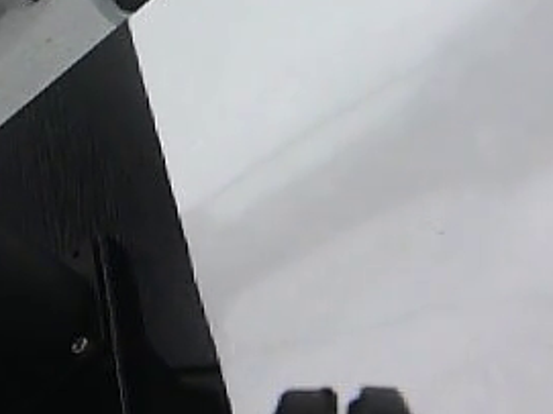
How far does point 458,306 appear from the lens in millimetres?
324

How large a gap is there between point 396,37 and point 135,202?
154 millimetres

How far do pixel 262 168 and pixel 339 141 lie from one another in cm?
4.2

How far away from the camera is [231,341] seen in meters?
0.388

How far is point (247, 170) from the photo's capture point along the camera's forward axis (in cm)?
44.5

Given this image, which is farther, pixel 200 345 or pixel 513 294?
pixel 200 345

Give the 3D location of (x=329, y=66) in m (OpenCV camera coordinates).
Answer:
(0.024, -0.064, 0.450)

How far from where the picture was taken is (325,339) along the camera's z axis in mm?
356

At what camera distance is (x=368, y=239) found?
36.9 centimetres

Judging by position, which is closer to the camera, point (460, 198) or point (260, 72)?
point (460, 198)

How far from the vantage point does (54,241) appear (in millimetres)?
522

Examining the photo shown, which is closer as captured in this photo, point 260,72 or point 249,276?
point 249,276

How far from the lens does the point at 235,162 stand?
45.7 cm

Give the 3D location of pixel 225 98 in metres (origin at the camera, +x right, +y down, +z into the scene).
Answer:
(-0.025, -0.053, 0.493)

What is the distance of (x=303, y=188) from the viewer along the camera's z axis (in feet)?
1.352

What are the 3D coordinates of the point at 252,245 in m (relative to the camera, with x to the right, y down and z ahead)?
(-0.010, 0.016, 0.413)

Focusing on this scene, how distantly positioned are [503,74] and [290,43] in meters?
0.139

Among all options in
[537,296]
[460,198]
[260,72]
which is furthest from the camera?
[260,72]

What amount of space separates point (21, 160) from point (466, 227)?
0.342m

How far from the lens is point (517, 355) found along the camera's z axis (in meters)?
0.298

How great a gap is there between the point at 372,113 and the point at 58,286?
0.499ft

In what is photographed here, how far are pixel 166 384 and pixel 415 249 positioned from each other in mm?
118

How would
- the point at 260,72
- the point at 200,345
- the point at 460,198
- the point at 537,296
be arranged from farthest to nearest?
the point at 260,72
the point at 200,345
the point at 460,198
the point at 537,296
